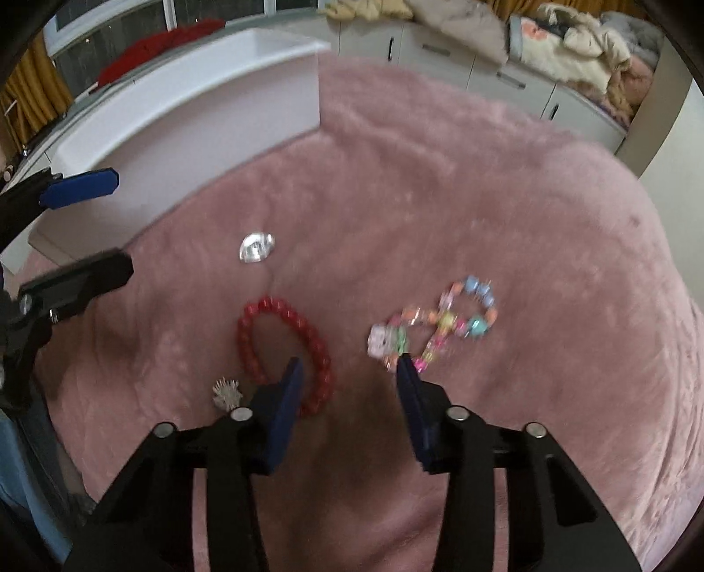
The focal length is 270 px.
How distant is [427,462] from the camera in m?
0.065

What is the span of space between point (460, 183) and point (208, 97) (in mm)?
211

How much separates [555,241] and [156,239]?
0.317 m

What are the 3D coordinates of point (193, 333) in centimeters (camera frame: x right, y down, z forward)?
(-10.4, 2.7, 15.4)

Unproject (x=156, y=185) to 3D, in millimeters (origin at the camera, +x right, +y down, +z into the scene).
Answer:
(-164, -90, 170)

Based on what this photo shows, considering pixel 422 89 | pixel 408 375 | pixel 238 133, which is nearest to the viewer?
pixel 408 375

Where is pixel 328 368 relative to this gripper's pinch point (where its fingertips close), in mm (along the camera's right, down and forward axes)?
(-15, 7, 21)

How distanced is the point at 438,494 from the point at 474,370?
0.073 metres

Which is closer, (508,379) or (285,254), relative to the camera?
(508,379)

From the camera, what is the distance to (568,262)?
14.5cm

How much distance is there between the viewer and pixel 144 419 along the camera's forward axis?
0.127 metres

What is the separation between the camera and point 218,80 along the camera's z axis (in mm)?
128

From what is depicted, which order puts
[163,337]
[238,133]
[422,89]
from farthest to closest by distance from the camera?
1. [422,89]
2. [238,133]
3. [163,337]

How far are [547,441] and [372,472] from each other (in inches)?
3.66

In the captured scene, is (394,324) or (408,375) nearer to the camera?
(408,375)

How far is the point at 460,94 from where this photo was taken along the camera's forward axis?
0.862 feet

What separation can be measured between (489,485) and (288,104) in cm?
27.5

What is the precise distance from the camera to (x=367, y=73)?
0.280 m

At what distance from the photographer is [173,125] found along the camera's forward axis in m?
0.138

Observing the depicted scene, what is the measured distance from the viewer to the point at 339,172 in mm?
212

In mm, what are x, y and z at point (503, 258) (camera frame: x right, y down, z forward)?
(104, -23, 165)

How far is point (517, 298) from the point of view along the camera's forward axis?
149 mm

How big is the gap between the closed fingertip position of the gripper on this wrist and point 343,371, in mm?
24

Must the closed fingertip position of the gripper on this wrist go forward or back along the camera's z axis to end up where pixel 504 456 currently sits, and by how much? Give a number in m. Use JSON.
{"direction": "back", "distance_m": 0.067}

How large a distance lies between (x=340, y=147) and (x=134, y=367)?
25.1cm

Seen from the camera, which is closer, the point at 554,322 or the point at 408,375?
the point at 408,375

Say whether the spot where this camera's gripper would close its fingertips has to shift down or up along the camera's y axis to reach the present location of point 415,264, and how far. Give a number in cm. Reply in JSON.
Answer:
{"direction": "up", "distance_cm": 5.5}
